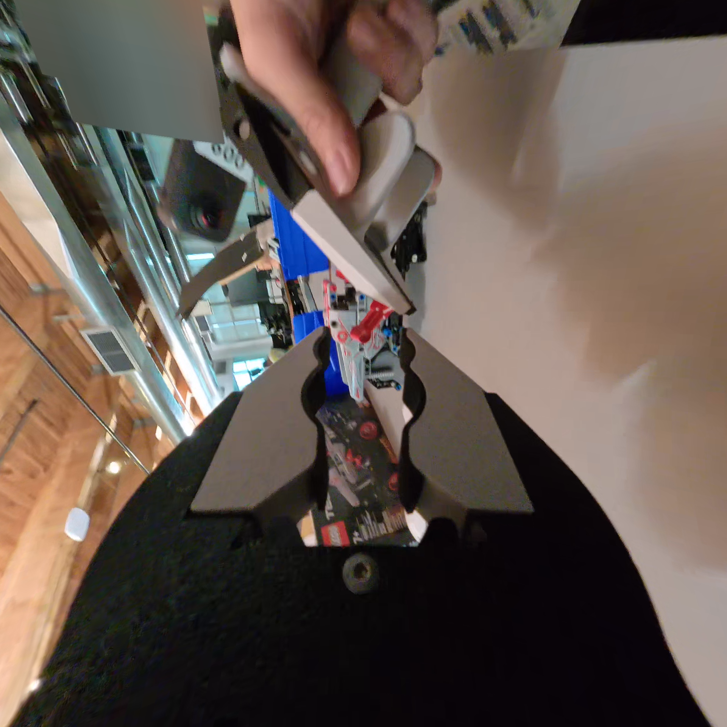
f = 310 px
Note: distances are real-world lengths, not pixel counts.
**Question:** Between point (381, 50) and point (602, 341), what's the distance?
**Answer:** 157 millimeters

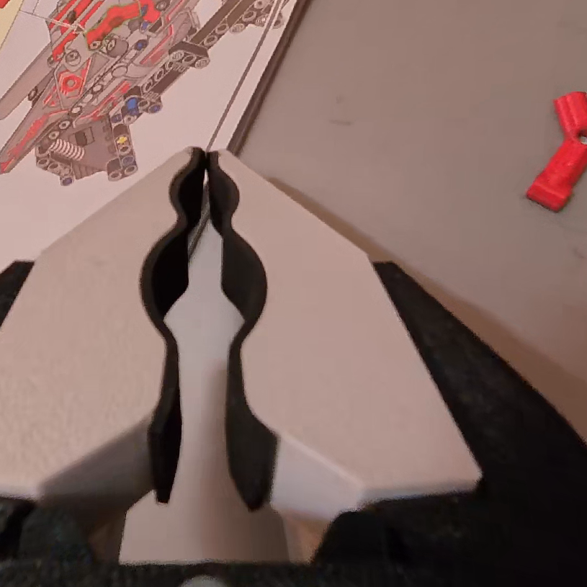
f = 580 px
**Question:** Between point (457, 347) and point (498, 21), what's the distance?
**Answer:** 121 millimeters

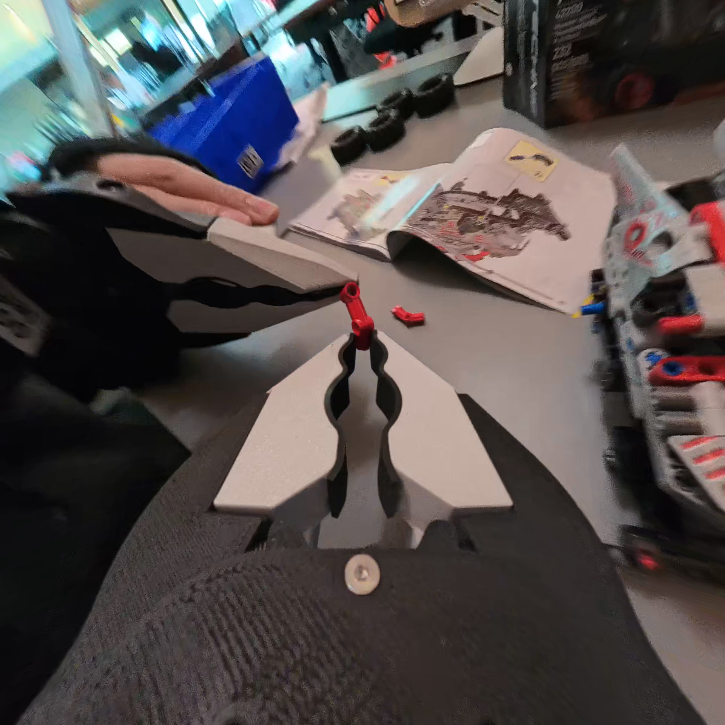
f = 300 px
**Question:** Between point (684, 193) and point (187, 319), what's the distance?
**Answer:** 242 millimeters

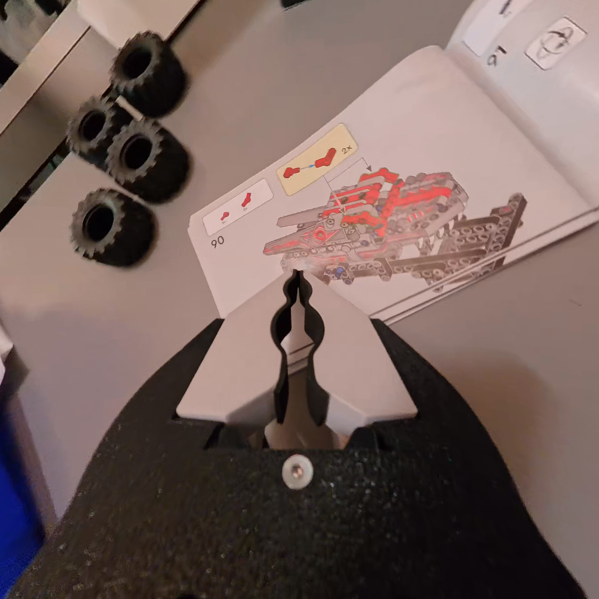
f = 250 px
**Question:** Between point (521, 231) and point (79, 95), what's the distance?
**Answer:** 392 millimeters

